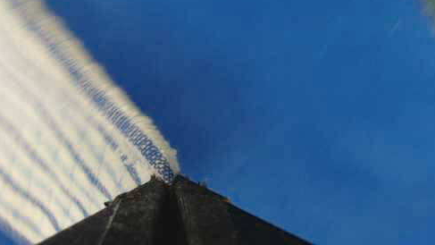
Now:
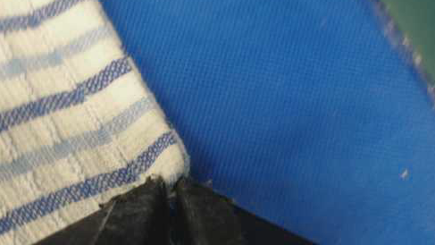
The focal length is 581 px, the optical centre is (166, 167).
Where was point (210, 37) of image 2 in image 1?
out of view
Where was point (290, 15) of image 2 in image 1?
out of view
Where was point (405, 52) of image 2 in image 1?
out of view
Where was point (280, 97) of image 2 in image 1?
out of view
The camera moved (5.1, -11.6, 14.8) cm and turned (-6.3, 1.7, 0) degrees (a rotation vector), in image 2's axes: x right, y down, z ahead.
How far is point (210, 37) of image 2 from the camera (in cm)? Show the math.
In image 1: out of view, so can't triangulate
Estimated depth ≈ 18.7 cm
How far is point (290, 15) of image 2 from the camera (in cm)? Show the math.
In image 1: out of view, so can't triangulate
Estimated depth ≈ 19.1 cm
